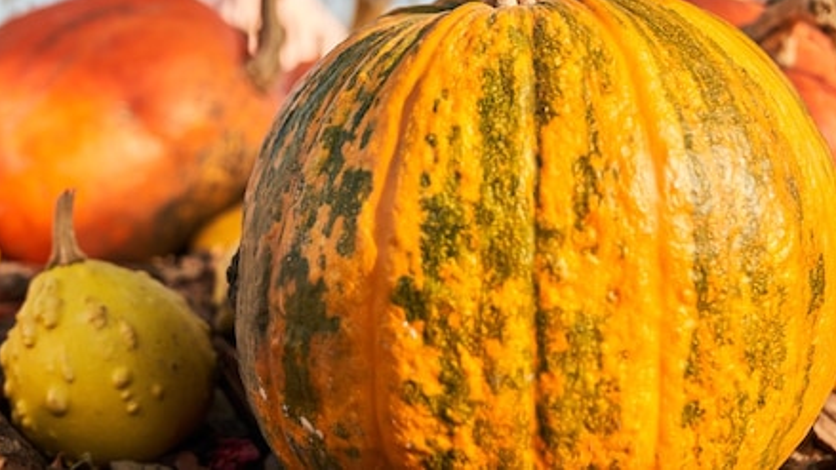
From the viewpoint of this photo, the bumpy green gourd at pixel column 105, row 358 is thirty inches away.
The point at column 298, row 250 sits twenty-seven inches from the camera.
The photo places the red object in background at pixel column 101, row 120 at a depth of forty-six inches.
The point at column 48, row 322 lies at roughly thirty-one inches from the camera.
